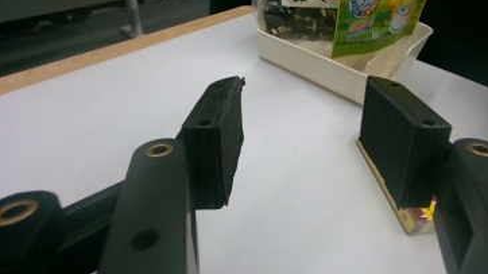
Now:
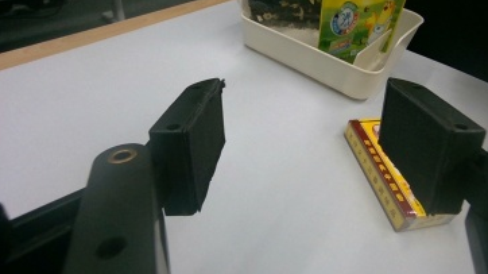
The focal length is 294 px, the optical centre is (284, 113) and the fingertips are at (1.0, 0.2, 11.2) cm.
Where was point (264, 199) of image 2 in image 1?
[281, 201]
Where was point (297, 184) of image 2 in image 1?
[311, 188]
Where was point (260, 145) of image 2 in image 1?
[276, 151]
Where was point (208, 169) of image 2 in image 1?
[232, 165]
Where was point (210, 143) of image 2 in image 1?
[234, 140]
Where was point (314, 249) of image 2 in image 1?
[329, 249]
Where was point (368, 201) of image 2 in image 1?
[380, 205]
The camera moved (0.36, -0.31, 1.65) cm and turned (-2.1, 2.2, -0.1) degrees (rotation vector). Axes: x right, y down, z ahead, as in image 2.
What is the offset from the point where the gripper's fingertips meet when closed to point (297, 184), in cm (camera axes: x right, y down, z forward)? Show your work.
Match in image 1: (311, 188)
Lens distortion: small
With the camera's turn undone = (311, 188) rotated by (2.1, -2.2, 0.1) degrees = (299, 176)
Shift in y = 176 - 184 = -8 px, too small to triangulate
Estimated depth ≈ 27.5 cm
Right of the camera = (x - centre x) × depth / focal length = (297 - 284) × 27.5 / 294 = 1.2 cm
Down from the camera = (y - centre y) × depth / focal length = (184 - 113) × 27.5 / 294 = 6.6 cm
From the fingertips = (right, down, depth) - fingertips = (1.2, 6.6, 27.5) - (1.0, 0.2, 11.2) = (0.2, 6.4, 16.3) cm
Would closing now pinch that exact spot? no
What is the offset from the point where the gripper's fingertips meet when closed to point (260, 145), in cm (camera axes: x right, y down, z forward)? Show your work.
Match in image 1: (276, 151)
Lens distortion: small
With the camera's turn undone = (276, 151) rotated by (2.1, -2.2, 0.1) degrees = (265, 140)
Shift in x = 265 - 260 = 5 px, too small to triangulate
Estimated depth ≈ 30.6 cm
Right of the camera = (x - centre x) × depth / focal length = (260 - 284) × 30.6 / 294 = -2.5 cm
Down from the camera = (y - centre y) × depth / focal length = (145 - 113) × 30.6 / 294 = 3.3 cm
From the fingertips = (right, down, depth) - fingertips = (-2.5, 3.3, 30.6) - (1.0, 0.2, 11.2) = (-3.5, 3.1, 19.4) cm
Would closing now pinch that exact spot? no
